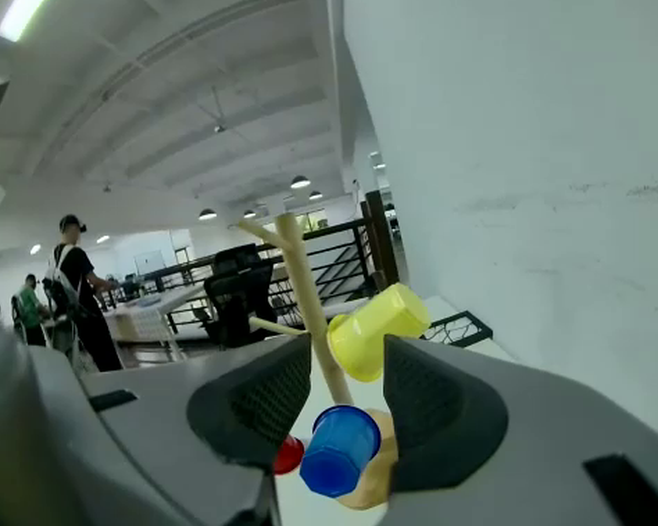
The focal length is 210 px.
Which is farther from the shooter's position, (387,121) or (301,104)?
(301,104)

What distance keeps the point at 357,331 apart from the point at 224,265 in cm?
135.1

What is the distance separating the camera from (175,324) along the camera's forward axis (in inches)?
106.88

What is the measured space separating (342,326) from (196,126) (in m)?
4.80

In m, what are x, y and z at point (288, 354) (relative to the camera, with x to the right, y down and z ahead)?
(-0.018, 0.040, 0.089)

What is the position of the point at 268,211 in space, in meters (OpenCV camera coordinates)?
(-1.635, -1.350, 5.414)

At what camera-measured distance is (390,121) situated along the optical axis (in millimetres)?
656

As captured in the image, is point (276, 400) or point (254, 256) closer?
point (276, 400)

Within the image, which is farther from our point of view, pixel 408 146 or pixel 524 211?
pixel 408 146

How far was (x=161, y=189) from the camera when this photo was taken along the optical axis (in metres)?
4.63

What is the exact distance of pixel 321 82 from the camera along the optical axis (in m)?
2.81

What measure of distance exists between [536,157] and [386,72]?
617 mm

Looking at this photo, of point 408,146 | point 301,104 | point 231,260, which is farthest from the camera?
point 301,104

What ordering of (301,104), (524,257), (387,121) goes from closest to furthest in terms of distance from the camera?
(524,257) → (387,121) → (301,104)

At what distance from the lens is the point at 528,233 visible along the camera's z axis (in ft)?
0.73

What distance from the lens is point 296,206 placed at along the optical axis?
16.957ft

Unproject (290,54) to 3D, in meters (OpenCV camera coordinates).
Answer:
(-0.625, -2.910, 2.107)

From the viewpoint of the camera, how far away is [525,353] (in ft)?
0.88

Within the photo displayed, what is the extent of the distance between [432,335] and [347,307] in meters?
2.03

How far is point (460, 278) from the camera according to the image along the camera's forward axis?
48.7 cm

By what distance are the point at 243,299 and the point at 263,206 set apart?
442.2 cm

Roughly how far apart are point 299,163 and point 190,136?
2.49 meters

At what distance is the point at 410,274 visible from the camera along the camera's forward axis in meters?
1.04
